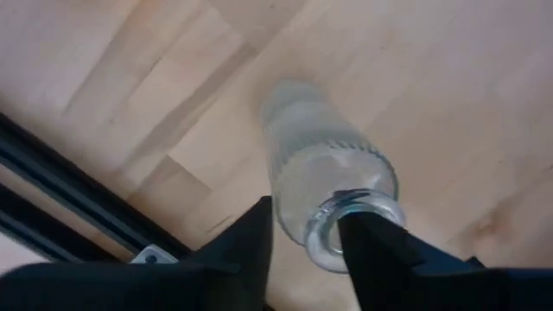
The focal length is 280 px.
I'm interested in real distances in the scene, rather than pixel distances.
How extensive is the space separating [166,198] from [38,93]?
0.380 feet

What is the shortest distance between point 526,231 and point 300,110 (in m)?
0.249

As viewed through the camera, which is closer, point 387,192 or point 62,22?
point 387,192

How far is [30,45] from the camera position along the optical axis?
0.184 metres

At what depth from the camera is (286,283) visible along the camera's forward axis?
27.0 cm

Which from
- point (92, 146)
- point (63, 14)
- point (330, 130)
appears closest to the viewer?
point (330, 130)

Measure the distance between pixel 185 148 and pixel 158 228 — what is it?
0.077 meters

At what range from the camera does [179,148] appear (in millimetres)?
213

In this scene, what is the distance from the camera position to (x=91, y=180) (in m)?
0.219

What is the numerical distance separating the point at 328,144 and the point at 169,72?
0.454ft

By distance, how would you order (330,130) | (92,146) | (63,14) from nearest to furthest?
(330,130) < (63,14) < (92,146)

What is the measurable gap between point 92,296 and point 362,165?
0.084 m

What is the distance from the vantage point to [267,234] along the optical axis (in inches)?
3.19

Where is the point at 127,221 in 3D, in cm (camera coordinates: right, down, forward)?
(-12.0, 5.0, 22.1)

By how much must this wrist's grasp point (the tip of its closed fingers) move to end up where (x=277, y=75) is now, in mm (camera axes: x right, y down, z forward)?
(-11, -76, 84)

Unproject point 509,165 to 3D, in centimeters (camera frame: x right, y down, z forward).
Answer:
(18.5, 0.6, 22.2)

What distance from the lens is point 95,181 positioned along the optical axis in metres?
0.221

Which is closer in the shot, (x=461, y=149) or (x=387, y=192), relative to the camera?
(x=387, y=192)

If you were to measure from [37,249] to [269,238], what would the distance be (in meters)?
0.231

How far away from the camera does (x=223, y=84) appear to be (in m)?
0.195

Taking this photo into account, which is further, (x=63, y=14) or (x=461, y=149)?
(x=461, y=149)

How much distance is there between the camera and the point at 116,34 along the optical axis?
182 millimetres

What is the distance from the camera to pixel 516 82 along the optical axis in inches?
7.74

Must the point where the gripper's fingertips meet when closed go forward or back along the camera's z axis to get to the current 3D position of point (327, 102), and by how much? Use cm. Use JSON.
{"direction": "forward", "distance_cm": 7.4}

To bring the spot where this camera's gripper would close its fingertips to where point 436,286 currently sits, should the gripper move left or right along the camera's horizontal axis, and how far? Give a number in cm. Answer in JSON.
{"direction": "right", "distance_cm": 1.8}

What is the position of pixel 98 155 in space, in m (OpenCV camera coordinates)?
(-0.140, -0.002, 0.215)

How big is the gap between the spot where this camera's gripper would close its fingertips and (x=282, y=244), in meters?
0.152
